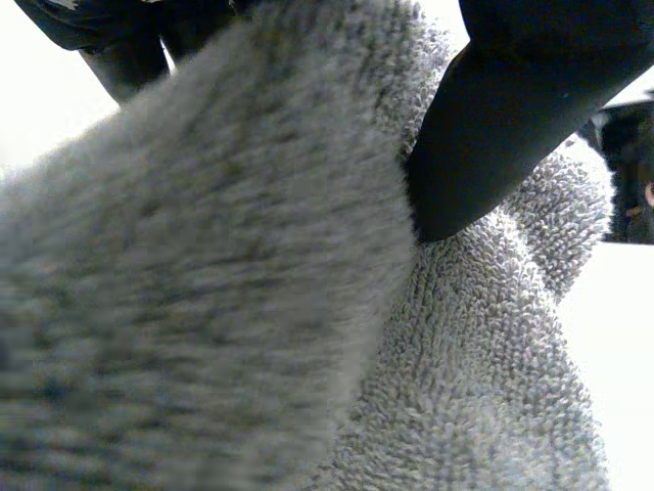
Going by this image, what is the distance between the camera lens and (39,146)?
576 mm

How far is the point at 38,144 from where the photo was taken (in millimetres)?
575

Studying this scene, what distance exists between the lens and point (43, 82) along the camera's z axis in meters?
0.572

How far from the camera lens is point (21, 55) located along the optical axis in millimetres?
553

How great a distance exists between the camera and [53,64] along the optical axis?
57.9 centimetres

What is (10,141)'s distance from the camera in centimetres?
55.2
